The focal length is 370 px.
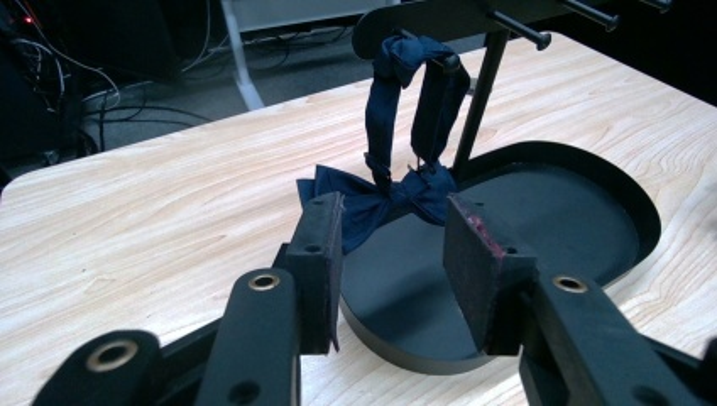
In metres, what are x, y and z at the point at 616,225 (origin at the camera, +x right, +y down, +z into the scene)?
(0.240, 0.021, 0.340)

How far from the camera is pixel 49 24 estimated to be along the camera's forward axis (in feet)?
4.658

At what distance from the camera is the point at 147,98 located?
155.8 centimetres

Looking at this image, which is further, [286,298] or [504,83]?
[504,83]

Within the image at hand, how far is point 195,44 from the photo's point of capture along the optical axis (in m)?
1.696

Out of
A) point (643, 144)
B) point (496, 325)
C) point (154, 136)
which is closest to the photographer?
point (496, 325)

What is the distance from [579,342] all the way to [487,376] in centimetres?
23.0

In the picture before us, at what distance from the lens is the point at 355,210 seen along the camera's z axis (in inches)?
8.43

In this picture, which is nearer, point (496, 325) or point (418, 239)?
point (496, 325)

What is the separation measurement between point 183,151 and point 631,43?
865 mm

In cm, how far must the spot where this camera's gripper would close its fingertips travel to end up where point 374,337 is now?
15.3

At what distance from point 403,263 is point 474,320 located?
0.227 meters

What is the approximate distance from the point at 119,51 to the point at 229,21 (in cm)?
44.9

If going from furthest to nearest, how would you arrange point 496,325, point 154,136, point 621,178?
point 154,136, point 621,178, point 496,325

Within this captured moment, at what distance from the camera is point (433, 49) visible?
0.161m

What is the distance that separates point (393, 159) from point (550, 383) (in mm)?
345

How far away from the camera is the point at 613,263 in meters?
0.313

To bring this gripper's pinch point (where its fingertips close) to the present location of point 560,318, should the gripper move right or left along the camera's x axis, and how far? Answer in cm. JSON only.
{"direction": "right", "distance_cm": 2.3}

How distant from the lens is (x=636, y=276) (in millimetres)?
307

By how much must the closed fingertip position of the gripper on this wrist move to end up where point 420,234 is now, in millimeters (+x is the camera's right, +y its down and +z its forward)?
(45, 20, 216)

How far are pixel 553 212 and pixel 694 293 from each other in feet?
0.396

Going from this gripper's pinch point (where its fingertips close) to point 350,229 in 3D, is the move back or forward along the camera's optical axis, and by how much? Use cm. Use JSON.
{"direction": "forward", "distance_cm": 10.0}

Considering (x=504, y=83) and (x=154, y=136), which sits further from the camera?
(x=154, y=136)

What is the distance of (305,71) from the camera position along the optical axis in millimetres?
1737

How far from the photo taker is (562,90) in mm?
502

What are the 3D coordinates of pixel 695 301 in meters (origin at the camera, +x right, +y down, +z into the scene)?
(0.270, 0.079, 0.293)

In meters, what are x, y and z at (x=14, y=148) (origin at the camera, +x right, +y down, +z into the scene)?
(-1.121, -0.181, 1.186)
